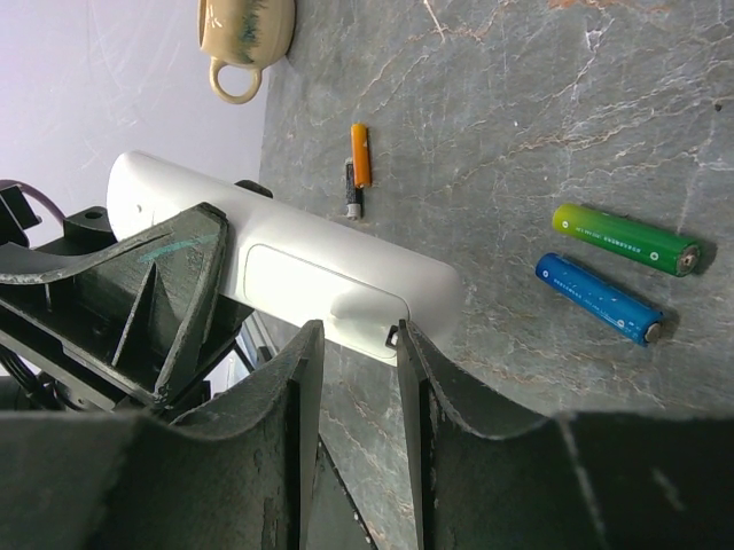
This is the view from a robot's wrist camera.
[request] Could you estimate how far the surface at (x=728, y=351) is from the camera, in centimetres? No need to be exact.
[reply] 11 centimetres.
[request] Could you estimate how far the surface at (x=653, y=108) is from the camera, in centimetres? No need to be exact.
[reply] 13 centimetres.
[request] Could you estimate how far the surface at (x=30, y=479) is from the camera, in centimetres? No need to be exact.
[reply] 3 centimetres.
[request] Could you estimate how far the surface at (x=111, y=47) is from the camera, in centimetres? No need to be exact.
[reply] 54 centimetres.
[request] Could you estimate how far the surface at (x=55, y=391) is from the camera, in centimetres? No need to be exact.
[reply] 23 centimetres.
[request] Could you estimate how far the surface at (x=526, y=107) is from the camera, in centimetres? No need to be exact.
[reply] 17 centimetres.
